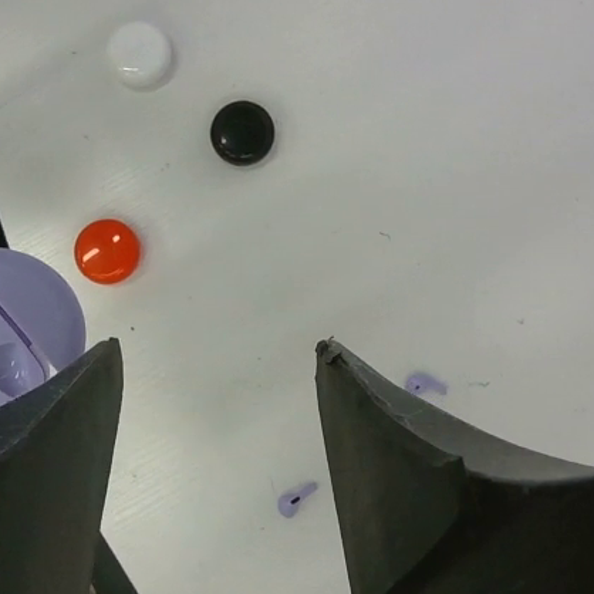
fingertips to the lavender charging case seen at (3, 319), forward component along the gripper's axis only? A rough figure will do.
About 1 cm along the axis.
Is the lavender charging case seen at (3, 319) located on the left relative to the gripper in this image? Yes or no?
Yes.
